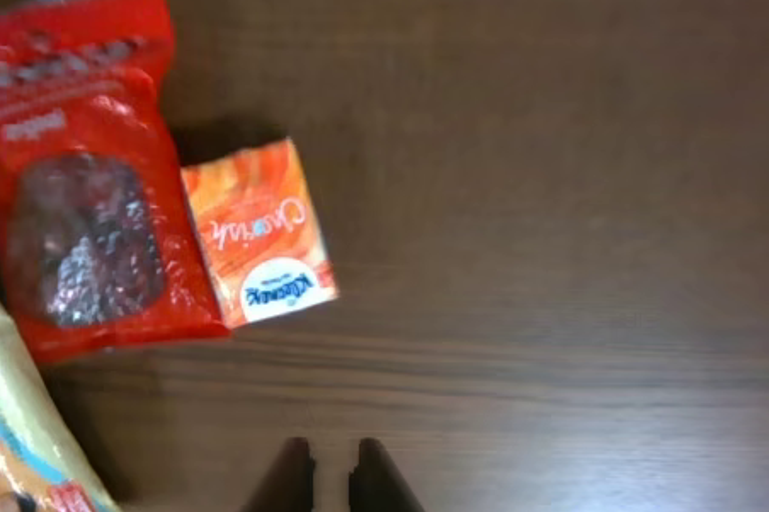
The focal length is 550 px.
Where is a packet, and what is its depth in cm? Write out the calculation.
Pixel: (45, 72)
Edges: (25, 3), (119, 346)
Apparent span = √((119 − 25)² + (346 − 3)²) = 356 px
Physical span ≈ 15.8 cm
Distance from the camera = focal length × physical span ÷ apparent span = 550 × 15.8 ÷ 356 = 24.4 cm
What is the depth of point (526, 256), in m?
0.276
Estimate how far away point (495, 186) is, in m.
0.273
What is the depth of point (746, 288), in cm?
27.4
